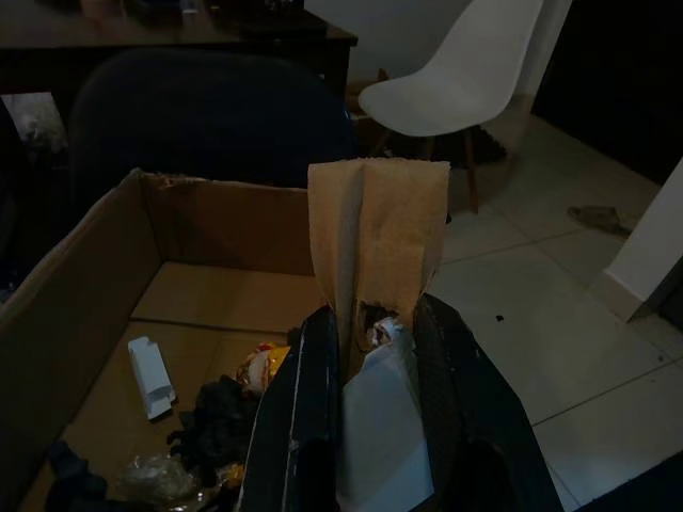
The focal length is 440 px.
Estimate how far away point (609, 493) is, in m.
0.880
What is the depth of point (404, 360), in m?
0.088
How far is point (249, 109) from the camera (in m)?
0.622
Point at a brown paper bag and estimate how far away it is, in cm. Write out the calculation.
Pixel: (378, 208)
Opposite edges: (315, 269), (434, 269)
Apparent size = 434 − 315 = 119 px
Real size ≈ 2.9 cm
Distance = focal length × real size ÷ apparent size = 440 × 2.9 ÷ 119 = 10.7 cm
